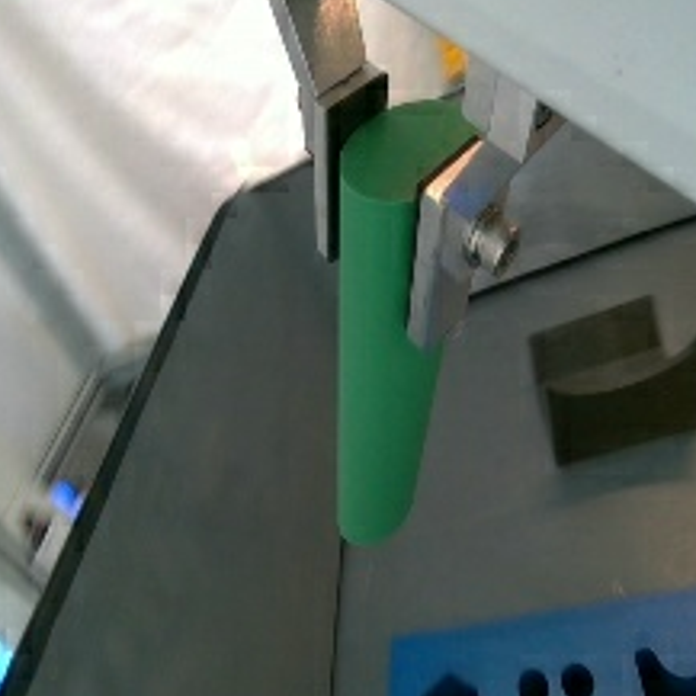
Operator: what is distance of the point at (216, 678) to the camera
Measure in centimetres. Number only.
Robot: 36.4
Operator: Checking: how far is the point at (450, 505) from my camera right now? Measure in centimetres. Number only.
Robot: 47.1
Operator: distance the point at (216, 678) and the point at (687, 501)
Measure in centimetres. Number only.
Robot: 37.8
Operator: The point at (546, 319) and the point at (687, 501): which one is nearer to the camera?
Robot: point at (687, 501)
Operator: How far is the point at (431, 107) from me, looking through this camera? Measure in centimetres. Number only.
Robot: 13.8
